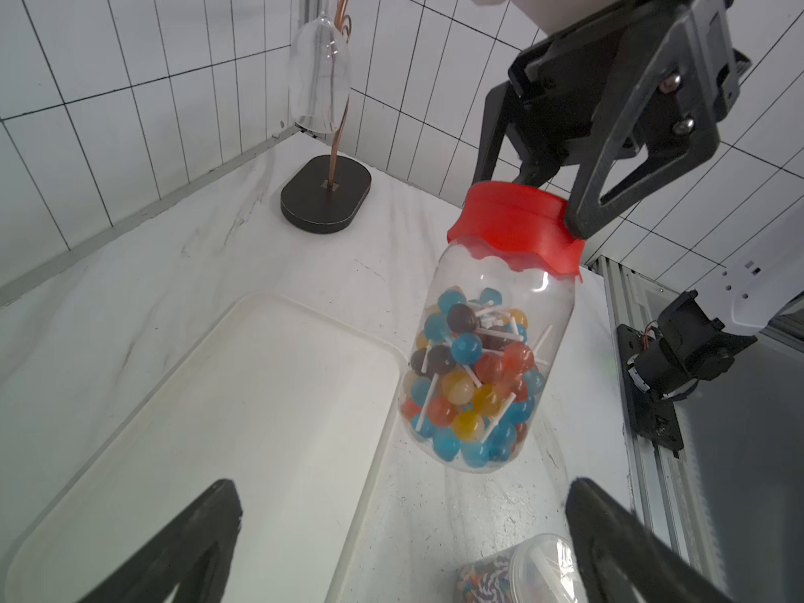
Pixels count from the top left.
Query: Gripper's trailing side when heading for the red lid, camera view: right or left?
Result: Left.
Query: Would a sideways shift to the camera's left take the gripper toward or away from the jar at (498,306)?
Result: Away from.
